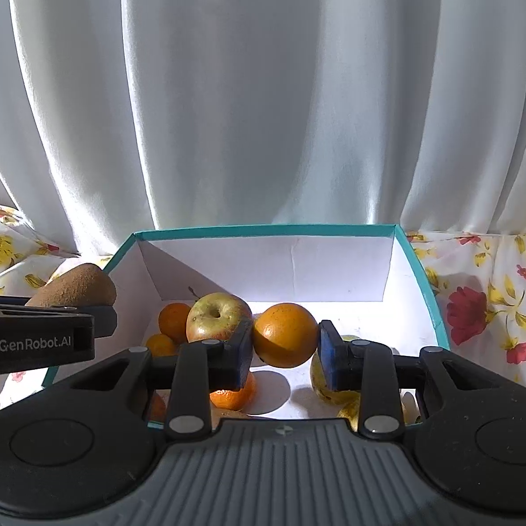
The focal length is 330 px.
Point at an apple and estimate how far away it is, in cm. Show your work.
Pixel: (216, 314)
Opposite edges: (187, 318), (251, 315)
Apparent span = √((251 − 187)² + (318 − 315)²) = 64 px
Real span ≈ 6.2 cm
Distance = focal length × real span ÷ apparent span = 330 × 6.2 ÷ 64 = 32.0 cm
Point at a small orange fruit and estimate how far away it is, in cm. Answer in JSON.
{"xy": [236, 402], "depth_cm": 26.0}
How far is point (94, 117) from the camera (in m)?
0.334
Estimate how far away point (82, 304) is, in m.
0.162
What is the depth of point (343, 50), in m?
0.302
